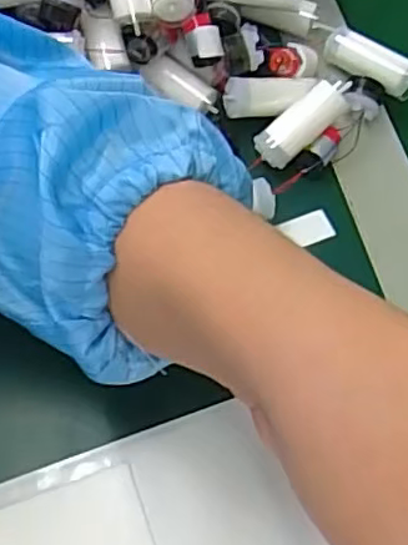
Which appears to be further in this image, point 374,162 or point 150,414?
point 374,162

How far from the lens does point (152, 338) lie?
236 mm

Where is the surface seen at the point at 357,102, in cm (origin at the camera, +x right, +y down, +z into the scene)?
(8.0, -8.8, 37.7)

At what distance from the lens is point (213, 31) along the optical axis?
0.356 m

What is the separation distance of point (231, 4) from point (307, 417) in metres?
0.264

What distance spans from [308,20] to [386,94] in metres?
0.062

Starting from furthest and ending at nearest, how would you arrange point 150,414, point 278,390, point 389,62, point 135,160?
point 389,62 > point 150,414 > point 135,160 > point 278,390

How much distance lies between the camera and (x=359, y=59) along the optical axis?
389mm

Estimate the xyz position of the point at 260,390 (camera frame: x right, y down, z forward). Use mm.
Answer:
(14, 29, 191)

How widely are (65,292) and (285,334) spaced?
6.9cm

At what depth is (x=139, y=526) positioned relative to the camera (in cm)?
30.7

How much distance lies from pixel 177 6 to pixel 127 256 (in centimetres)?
17.9

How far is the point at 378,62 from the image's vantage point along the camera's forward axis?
38.5cm

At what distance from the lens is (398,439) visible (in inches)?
7.03

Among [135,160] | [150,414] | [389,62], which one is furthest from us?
[389,62]

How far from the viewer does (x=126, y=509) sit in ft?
1.012

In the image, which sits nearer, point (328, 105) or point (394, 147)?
point (328, 105)

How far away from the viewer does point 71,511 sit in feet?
1.006

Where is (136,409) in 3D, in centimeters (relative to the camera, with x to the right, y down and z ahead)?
(-2.9, 5.8, 32.6)

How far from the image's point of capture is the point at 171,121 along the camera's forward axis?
9.05 inches

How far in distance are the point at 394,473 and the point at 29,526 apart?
17.8cm

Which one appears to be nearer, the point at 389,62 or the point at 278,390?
the point at 278,390
